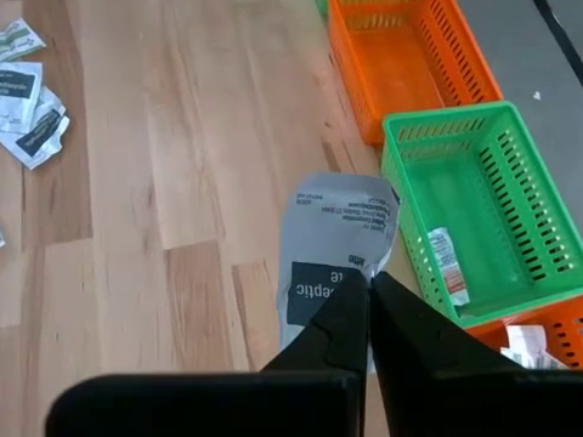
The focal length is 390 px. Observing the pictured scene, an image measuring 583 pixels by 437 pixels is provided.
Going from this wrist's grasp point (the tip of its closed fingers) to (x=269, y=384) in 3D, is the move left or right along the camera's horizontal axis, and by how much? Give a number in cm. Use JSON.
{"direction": "left", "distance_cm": 2.4}

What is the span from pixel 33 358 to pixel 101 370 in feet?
0.133

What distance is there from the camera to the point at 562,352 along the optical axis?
26.4 centimetres

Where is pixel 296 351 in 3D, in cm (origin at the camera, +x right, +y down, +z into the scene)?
(0.1, 2.2, 6.4)

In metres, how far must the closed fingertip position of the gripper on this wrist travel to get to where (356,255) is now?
0.009

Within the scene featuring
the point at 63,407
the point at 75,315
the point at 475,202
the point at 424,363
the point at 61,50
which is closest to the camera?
the point at 63,407

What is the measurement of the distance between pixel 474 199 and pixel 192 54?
0.903 feet

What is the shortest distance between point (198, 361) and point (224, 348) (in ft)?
0.057

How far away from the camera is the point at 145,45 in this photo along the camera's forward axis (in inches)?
14.02

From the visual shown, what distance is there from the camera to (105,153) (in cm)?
31.4

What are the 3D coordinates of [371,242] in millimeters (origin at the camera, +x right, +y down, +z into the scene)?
(23, 7, 110)

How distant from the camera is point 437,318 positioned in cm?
7.3

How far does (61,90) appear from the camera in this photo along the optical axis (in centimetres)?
33.2

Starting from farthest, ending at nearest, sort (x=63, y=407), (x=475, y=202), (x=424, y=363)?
(x=475, y=202)
(x=424, y=363)
(x=63, y=407)

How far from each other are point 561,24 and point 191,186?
6.873 feet

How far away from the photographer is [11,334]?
0.861 feet

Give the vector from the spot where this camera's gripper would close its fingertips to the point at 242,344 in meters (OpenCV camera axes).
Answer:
(-0.054, 0.066, 0.161)

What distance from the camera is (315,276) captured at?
11.4 centimetres

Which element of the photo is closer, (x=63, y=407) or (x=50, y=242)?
(x=63, y=407)

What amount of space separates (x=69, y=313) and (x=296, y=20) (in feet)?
1.035

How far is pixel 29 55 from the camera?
34.2 cm

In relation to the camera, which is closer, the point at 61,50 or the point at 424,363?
the point at 424,363

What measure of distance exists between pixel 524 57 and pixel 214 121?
174.1 cm

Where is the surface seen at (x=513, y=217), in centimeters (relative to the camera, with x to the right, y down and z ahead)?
(17.8, -0.1, 29.8)

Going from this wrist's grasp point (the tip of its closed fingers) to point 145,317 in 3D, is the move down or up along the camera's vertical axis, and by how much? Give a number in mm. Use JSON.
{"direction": "down", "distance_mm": 47}

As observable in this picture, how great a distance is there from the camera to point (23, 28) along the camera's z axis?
348 millimetres

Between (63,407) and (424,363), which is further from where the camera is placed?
(424,363)
